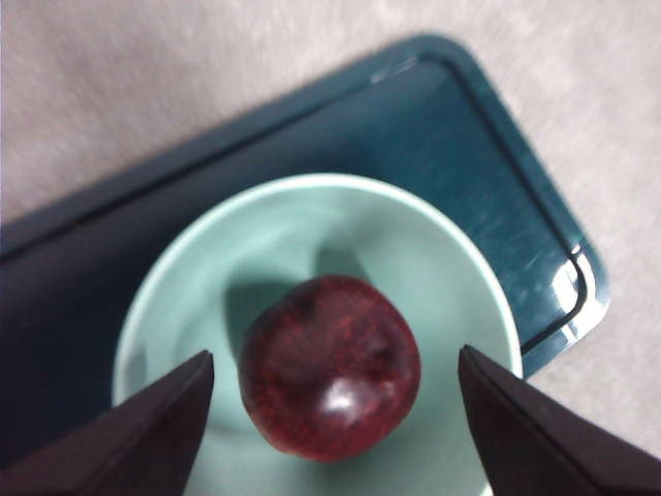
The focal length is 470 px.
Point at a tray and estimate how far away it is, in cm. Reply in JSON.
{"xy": [411, 118], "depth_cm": 22.6}
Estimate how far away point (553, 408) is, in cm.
8.9
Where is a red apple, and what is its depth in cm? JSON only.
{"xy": [328, 361], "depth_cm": 13.9}
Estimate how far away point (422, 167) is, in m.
0.22
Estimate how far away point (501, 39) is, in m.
0.25
